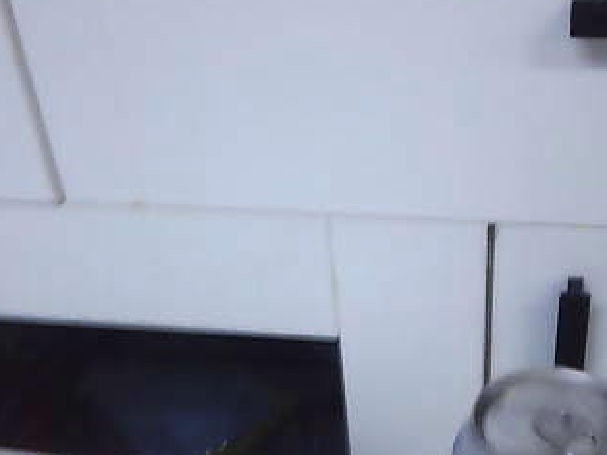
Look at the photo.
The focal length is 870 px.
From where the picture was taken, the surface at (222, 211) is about 40.2cm away.
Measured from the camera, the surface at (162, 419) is 48.4cm away.
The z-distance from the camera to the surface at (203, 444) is 48.9cm.
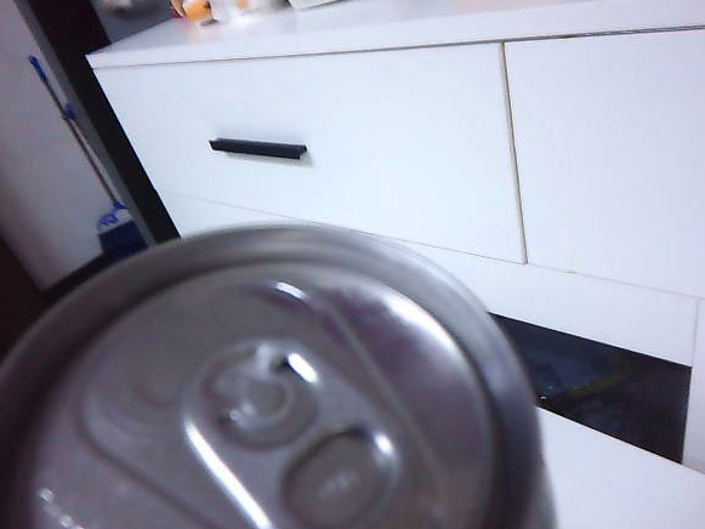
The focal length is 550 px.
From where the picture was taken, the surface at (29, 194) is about 202.9cm away.
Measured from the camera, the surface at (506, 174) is 43.1cm away.
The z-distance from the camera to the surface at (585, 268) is 43.9cm.
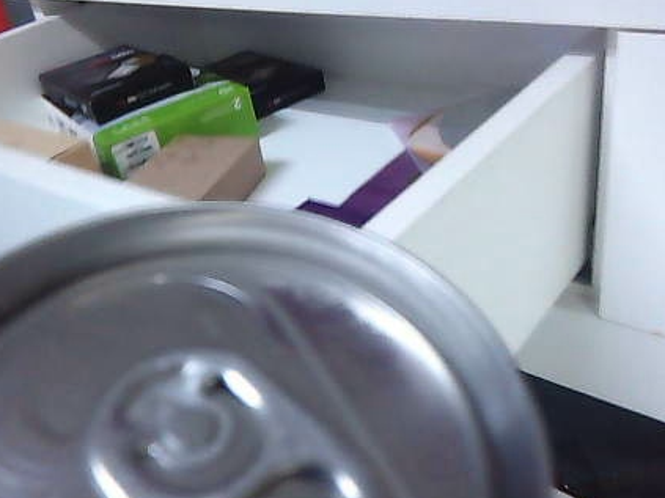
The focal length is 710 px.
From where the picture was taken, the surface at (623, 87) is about 38.9cm away.
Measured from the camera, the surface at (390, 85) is 65.6cm away.
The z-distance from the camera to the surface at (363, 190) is 52.8cm.
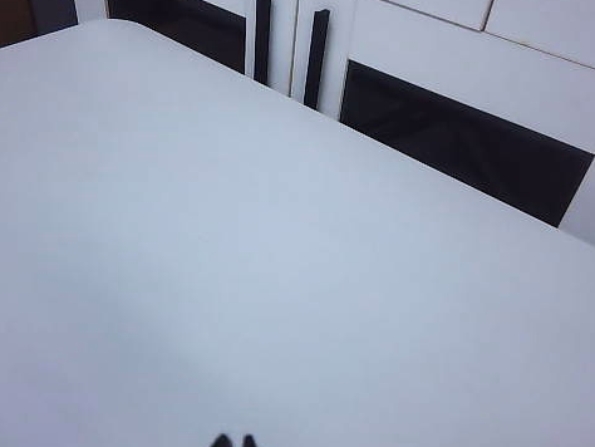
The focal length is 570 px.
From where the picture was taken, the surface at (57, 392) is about 33.4cm away.
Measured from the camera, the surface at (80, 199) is 46.3cm away.
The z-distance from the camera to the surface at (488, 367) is 38.0cm.
